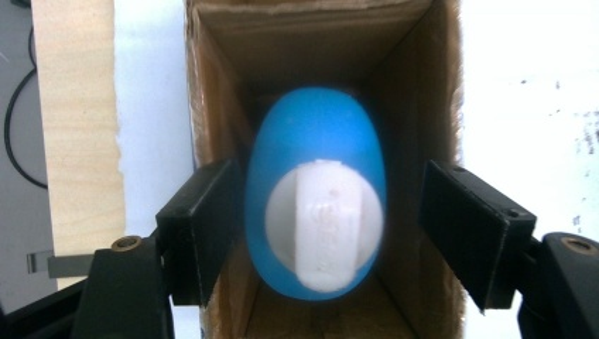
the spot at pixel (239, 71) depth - 17.3 centimeters
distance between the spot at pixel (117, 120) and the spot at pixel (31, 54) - 99.3 centimeters
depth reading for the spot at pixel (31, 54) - 95.0 centimeters
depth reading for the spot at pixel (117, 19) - 28.2 centimeters
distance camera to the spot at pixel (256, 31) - 12.5 centimeters
